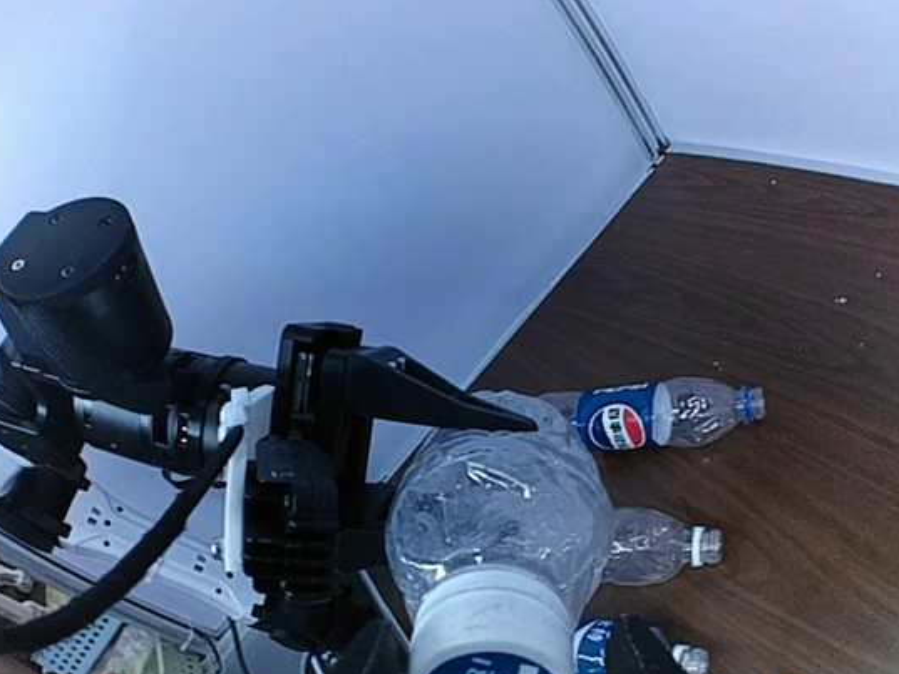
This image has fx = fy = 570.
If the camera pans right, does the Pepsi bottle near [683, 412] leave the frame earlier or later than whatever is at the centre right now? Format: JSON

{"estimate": "later"}

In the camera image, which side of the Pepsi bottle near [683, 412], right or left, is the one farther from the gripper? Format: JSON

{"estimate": "right"}

